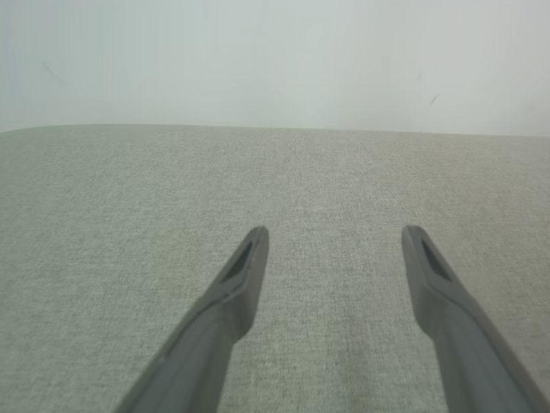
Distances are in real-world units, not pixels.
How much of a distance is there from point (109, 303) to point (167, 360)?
0.14 meters

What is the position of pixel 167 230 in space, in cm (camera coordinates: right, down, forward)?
(-7.0, 1.7, 23.4)

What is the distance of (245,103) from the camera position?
0.56 meters

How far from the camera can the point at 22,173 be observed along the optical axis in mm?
319

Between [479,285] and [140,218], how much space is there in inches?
8.99

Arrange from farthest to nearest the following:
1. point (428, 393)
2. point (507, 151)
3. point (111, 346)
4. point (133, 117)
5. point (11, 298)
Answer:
point (133, 117) → point (507, 151) → point (11, 298) → point (111, 346) → point (428, 393)

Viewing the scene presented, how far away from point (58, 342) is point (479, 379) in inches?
7.46

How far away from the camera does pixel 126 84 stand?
1.830ft

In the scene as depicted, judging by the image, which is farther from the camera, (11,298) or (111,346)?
(11,298)

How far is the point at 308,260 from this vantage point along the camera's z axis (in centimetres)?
20.3

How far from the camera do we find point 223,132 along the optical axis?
15.45 inches

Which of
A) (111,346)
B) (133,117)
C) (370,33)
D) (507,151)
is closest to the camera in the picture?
(111,346)

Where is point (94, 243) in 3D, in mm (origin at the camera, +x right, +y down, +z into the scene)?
(-113, 24, 228)

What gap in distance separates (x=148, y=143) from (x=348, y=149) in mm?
205

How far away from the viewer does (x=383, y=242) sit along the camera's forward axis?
8.32 inches

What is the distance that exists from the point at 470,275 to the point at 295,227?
118mm

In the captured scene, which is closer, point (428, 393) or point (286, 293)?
point (428, 393)

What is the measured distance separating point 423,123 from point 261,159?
384 mm

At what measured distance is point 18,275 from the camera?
0.21 metres

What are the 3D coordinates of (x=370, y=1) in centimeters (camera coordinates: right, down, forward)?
(13.9, -30.2, 47.8)

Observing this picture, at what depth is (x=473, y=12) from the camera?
471mm

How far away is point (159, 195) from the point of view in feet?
0.89
